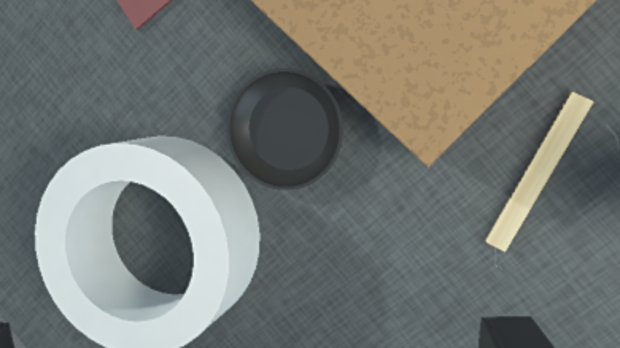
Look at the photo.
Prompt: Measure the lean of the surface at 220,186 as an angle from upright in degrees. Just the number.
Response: 0

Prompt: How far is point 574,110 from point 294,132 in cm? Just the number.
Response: 13.6

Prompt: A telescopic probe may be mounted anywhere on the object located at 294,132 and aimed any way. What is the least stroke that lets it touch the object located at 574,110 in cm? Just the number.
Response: 8.5

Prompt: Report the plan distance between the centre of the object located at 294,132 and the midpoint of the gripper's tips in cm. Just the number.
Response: 7.1

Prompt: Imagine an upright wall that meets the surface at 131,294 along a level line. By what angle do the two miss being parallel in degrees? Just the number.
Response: 0

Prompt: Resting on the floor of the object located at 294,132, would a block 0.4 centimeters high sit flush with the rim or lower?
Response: yes

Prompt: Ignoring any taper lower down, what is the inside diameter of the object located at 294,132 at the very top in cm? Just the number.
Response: 6.0

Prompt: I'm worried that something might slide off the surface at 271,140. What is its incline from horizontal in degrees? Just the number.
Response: 0

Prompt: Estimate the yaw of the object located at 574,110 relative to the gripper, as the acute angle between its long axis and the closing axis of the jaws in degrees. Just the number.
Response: 64

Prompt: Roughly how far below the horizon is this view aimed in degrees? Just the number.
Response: 74

